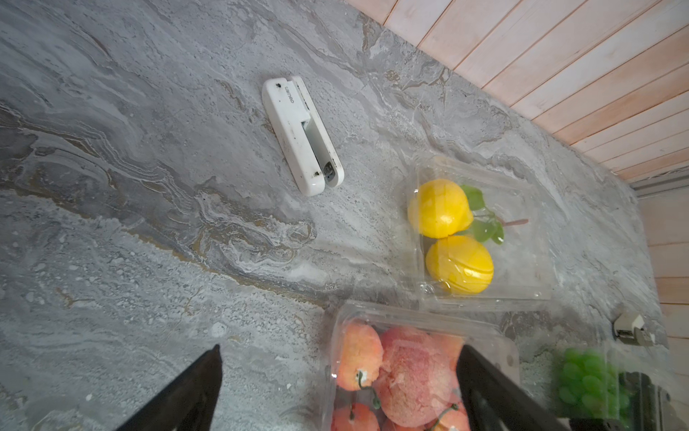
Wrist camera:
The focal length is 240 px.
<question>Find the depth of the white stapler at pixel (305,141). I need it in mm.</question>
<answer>approx. 215 mm</answer>
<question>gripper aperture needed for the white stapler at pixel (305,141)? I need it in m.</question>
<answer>approx. 0.044 m</answer>
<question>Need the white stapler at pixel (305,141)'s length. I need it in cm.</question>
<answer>approx. 10.2 cm</answer>
